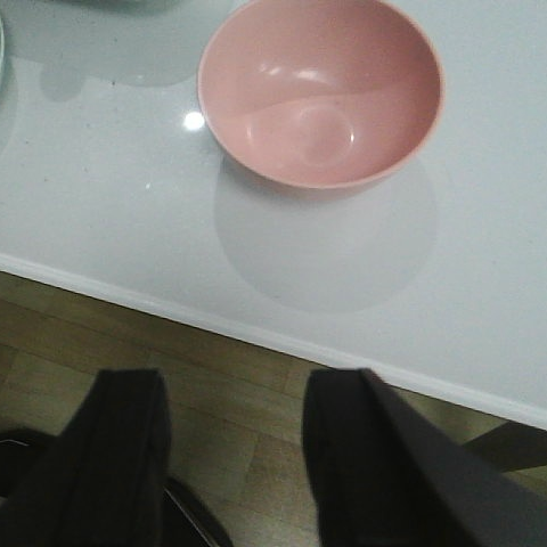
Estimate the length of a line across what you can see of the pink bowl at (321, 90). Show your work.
Actual size: about 13.1 cm
Edge pixels: (198, 94), (441, 94)
Apparent size = 441 - 198 = 243 px
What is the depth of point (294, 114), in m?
0.36
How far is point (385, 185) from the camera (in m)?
0.35
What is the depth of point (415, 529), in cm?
7.0
